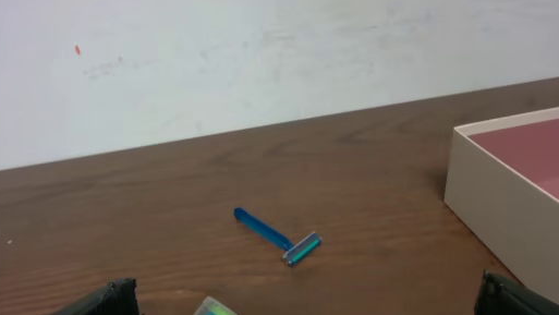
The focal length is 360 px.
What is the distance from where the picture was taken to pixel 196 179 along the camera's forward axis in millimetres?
493

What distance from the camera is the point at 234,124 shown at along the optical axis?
2.015ft

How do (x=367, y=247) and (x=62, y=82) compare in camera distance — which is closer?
(x=367, y=247)

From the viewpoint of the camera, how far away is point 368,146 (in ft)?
1.68

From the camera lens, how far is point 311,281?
1.019 ft

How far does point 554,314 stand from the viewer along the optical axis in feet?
0.20

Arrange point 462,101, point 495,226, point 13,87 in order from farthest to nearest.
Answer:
1. point 462,101
2. point 13,87
3. point 495,226

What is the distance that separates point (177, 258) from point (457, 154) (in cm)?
29.4

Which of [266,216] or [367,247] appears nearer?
[367,247]

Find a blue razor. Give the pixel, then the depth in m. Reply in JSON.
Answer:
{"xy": [275, 234], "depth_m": 0.359}

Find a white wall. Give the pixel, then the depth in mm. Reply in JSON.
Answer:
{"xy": [275, 37], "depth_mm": 554}

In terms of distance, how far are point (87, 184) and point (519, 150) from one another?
556 mm

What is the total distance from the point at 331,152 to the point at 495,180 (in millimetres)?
255

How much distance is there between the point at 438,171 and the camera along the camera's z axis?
43.4 centimetres

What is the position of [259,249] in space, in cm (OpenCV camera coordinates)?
(-1.9, 9.2, 35.6)

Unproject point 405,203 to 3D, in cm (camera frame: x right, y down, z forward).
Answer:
(14.2, 5.1, 38.8)

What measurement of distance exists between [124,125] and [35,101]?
127 millimetres

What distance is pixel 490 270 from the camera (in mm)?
293

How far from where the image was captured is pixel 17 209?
1.578 ft
